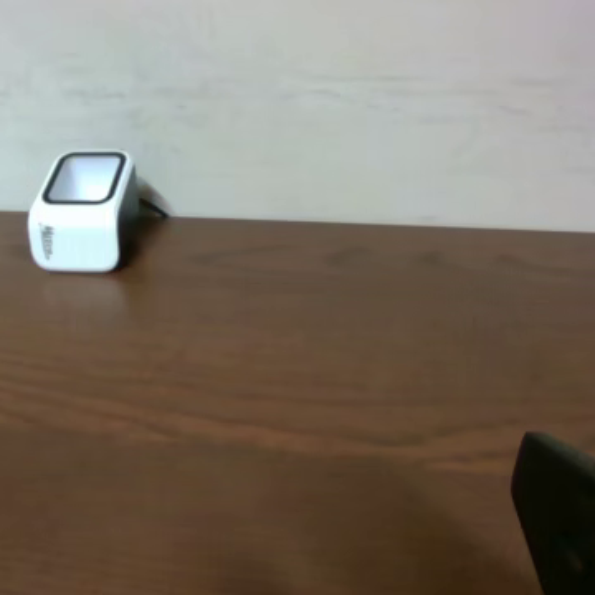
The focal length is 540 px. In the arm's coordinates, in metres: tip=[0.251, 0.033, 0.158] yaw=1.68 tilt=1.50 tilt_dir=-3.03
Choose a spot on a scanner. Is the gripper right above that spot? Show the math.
Scanner: at (86, 212)
Going straight down, the gripper lands: below the picture
Offset right in the picture ≈ -0.136 m
Offset up in the picture ≈ 0.400 m
Picture right, in the arm's axes = (cos(yaw), sin(yaw)) = (cos(1.68), sin(1.68)) = (-0.109, 0.994)
Picture up, in the arm's axes = (-sin(yaw), cos(yaw)) = (-0.994, -0.109)
Move = offset right · picture right + offset up · picture up = -0.136 · (-0.109, 0.994) + 0.400 · (-0.994, -0.109) = (-0.383, -0.179) m
New position = tip + move = (0.251, 0.033) + (-0.383, -0.179) = (-0.132, -0.146) m
Distance to move = √((-0.383)² + (-0.179)²) = 0.423 m
Lined up (within 0.02 m)? 0.423 ≥ 0.02, so no
